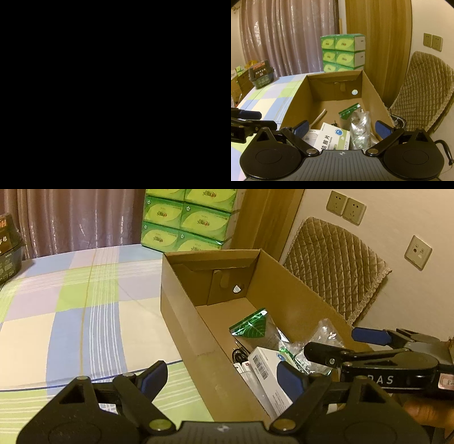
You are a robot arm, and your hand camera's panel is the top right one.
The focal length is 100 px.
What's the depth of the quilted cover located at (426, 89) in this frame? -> 46.1 centimetres
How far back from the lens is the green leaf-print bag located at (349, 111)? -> 33.3 centimetres
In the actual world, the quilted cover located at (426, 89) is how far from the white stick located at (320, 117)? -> 58.8 centimetres
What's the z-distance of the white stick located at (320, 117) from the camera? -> 35.7 centimetres
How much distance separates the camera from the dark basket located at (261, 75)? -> 55.8 centimetres
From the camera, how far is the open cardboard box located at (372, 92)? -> 28.3 centimetres
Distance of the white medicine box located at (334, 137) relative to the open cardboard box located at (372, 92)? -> 15.9 centimetres
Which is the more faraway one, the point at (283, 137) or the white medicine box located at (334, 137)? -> the white medicine box located at (334, 137)
